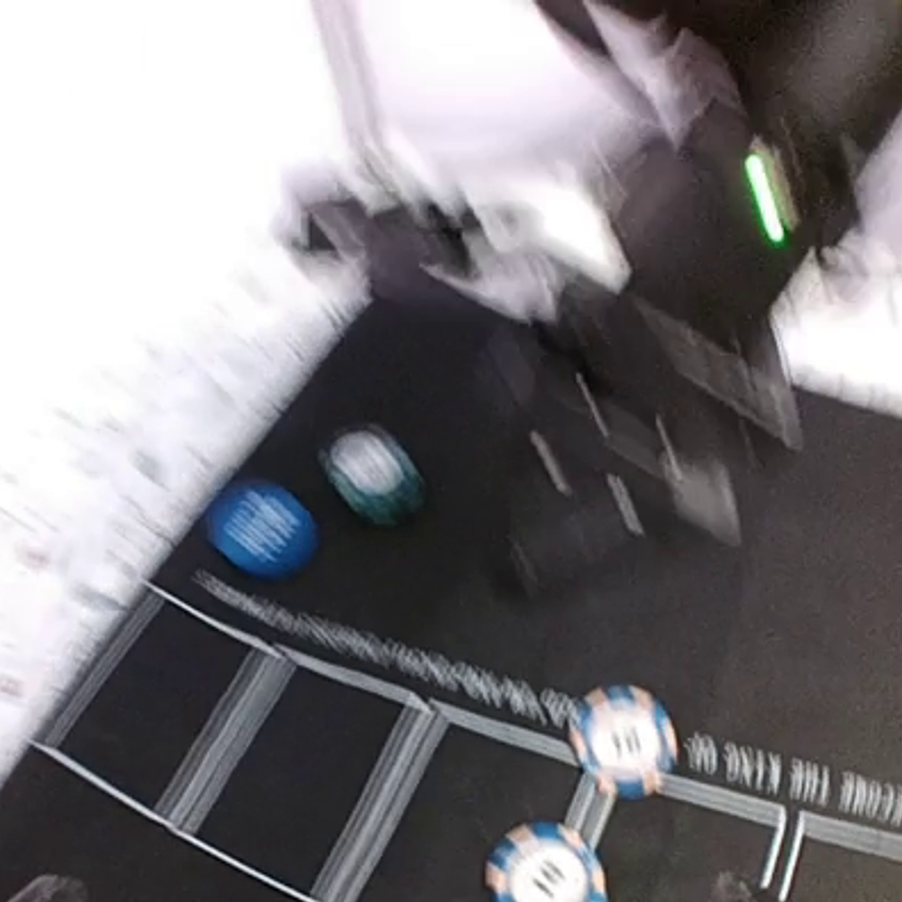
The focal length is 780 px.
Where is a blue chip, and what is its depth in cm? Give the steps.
Position in the image: (260, 529)
Edges: (232, 561), (295, 498)
Size in the image = √((295 - 232)² + (561 - 498)²) = 89 px
True size ≈ 4.6 cm
Depth = focal length · true size / size in the image = 780 · 4.6 / 89 = 40.3 cm
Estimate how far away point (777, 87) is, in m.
0.141
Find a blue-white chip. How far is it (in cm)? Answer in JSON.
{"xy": [545, 875], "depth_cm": 26.3}
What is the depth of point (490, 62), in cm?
58.1
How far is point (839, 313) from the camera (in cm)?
42.7
